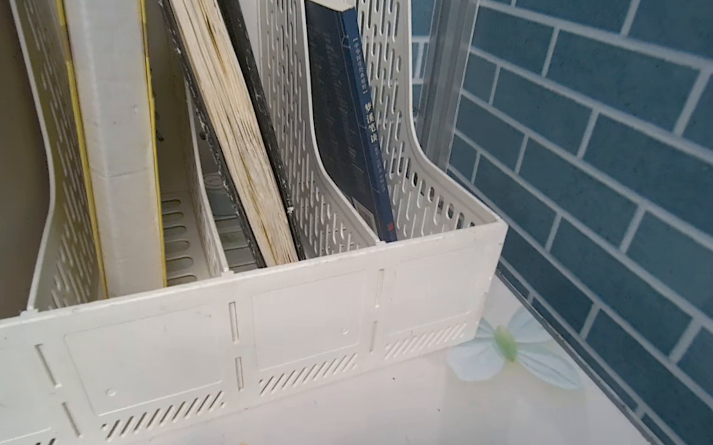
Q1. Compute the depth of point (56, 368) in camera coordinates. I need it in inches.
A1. 7 inches from the camera.

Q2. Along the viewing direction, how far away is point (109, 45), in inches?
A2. 8 inches.

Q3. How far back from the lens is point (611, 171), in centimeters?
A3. 34 centimeters.

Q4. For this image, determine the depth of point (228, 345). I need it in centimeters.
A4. 22 centimeters.

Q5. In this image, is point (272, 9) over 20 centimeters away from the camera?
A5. yes

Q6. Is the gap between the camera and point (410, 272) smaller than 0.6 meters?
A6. yes

